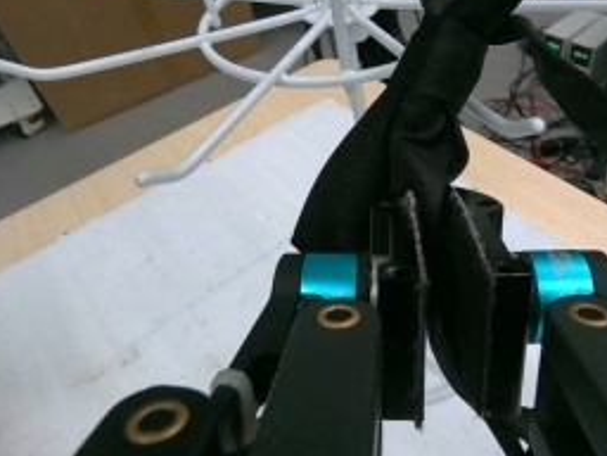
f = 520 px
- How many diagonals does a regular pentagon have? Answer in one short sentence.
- A regular pentagon has five diagonals.
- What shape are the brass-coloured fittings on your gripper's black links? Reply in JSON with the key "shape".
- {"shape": "ring"}
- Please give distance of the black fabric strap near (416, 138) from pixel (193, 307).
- 29.5 cm.
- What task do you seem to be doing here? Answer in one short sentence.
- I seem to be handling a piece of black fabric at a white wire rack.
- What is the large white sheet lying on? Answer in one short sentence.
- The white sheet is lying on a light wooden table.
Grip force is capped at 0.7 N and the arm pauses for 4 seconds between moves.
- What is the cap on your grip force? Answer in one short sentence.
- My grip force is capped at 0.7 N.
